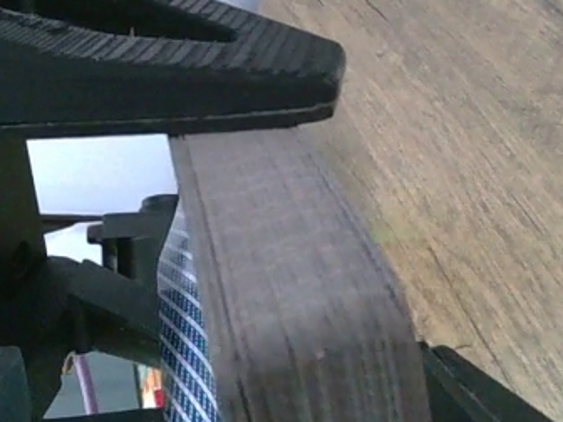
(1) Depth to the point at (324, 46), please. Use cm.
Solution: 9.1 cm
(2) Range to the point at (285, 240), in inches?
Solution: 2.5 in
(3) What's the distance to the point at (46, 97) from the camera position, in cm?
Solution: 7.5 cm
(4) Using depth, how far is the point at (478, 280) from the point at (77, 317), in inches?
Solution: 8.9 in
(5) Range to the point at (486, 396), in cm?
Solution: 7.9 cm
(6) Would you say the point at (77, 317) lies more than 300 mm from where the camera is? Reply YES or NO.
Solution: NO
